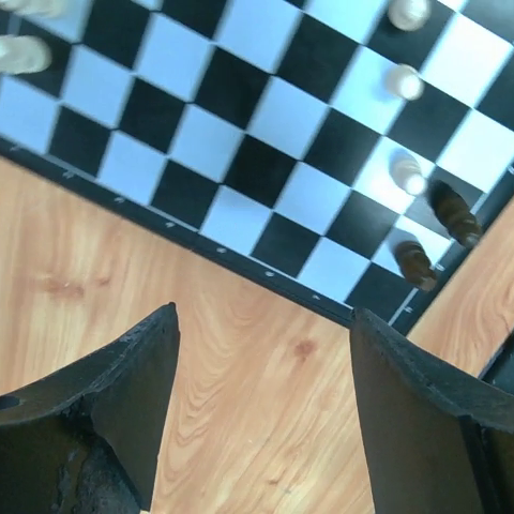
- the dark pawn at (451,208) offset from gripper (L/R): 3.7 in right
- forward distance from the fingertips along the approach axis to the board at (208,112): 5.2 in
- the board at (208,112) horizontal side vs hand: left
